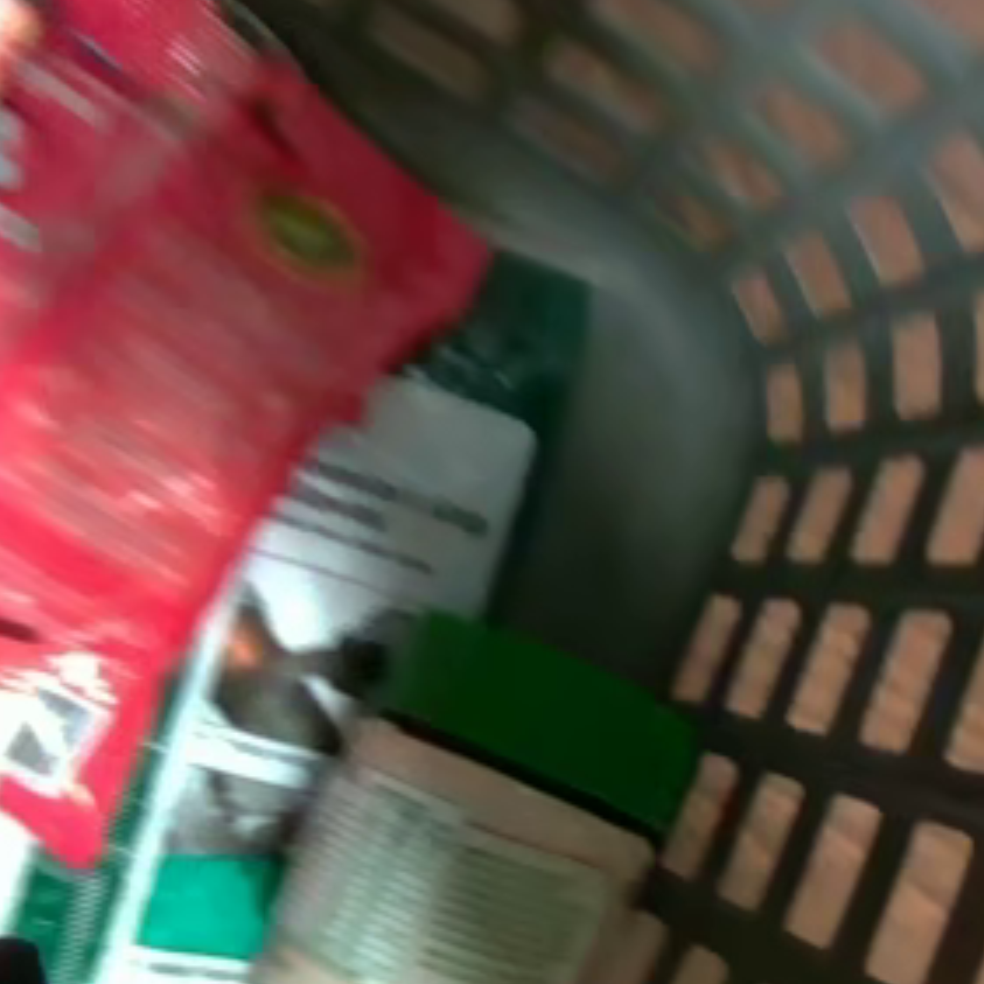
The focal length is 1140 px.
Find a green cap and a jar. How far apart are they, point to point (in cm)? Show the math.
Green cap: at (509, 695), depth ≈ 21.7 cm
Jar: at (499, 800), depth ≈ 20.9 cm
Difference in the image plane ≈ 1.9 cm
Depth difference = 21.7 - 20.9 = 0.8 cm
Distance = √(difference in the image plane² + depth difference²) = √(1.9² + 0.8²) = 2.1 cm
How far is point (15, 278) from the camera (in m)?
0.21
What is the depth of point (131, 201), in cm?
22.1
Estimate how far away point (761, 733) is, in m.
0.23
